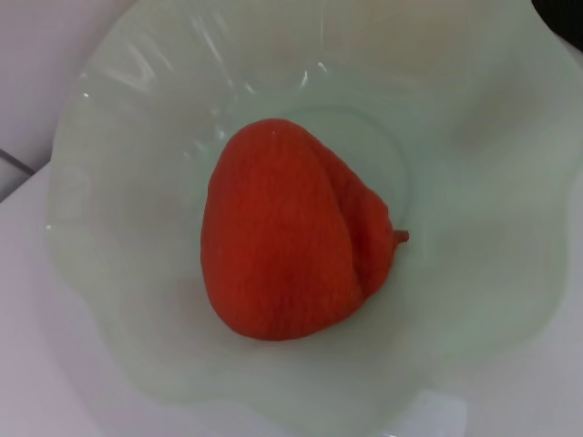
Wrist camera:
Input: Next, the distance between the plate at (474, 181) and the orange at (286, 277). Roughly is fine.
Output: Roughly 96 millimeters
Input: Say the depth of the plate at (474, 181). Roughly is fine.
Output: Roughly 236 millimeters
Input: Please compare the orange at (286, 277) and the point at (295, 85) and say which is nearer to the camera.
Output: The orange at (286, 277)
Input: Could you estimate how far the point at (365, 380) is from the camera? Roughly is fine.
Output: Roughly 197 millimeters
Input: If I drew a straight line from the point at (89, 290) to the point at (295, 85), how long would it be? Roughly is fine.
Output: Roughly 142 millimeters
